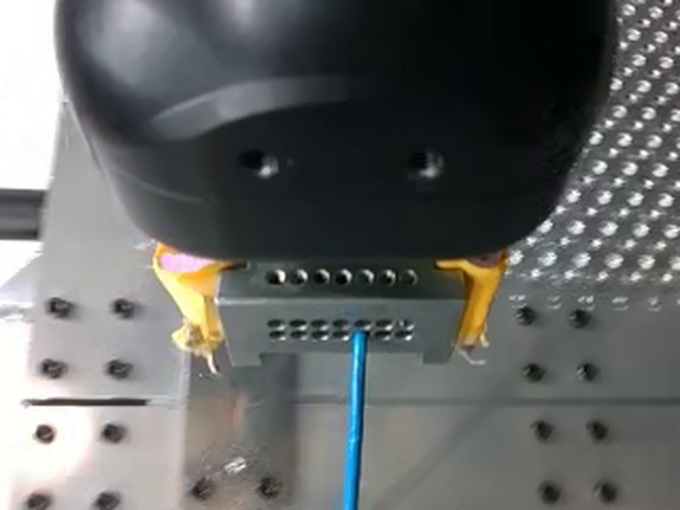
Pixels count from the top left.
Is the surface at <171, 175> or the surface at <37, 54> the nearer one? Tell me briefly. The surface at <171, 175>, it seems.
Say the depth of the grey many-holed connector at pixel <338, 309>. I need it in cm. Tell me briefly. I'd say 12.4 cm.
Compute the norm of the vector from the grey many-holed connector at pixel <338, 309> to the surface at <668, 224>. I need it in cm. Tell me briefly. 32.4 cm
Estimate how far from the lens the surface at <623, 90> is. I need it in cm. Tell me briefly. Maybe 40.6 cm.
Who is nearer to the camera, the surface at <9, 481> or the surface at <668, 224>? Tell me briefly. The surface at <9, 481>, I think.
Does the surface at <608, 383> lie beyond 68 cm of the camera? No.
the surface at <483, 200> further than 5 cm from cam Yes.
